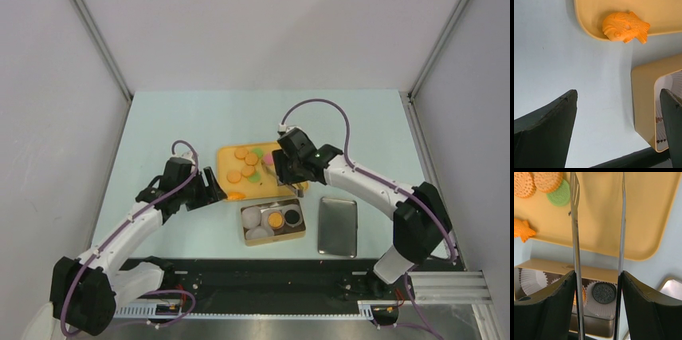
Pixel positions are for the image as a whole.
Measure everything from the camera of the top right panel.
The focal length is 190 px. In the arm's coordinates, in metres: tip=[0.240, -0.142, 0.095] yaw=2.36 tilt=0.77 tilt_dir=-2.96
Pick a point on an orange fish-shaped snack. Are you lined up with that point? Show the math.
Orange fish-shaped snack: pixel (625, 27)
Going straight down, the gripper lands at: (583, 68)
Error right in the image ≈ 0.041 m
Error up in the image ≈ 0.047 m
Image right, in the arm's axes = (cos(yaw), sin(yaw)) = (cos(2.36), sin(2.36)) = (-0.710, 0.704)
Image up, in the arm's axes = (-sin(yaw), cos(yaw)) = (-0.704, -0.710)
Move = error right · image right + error up · image up = 0.041 · (-0.710, 0.704) + 0.047 · (-0.704, -0.710) = (-0.062, -0.005) m
Goal = tip + move = (0.240, -0.142) + (-0.062, -0.005) = (0.178, -0.147) m
Length of the move = √((-0.062)² + (-0.005)²) = 0.062 m
Lined up (within 0.02 m)? 0.062 ≥ 0.02, so no
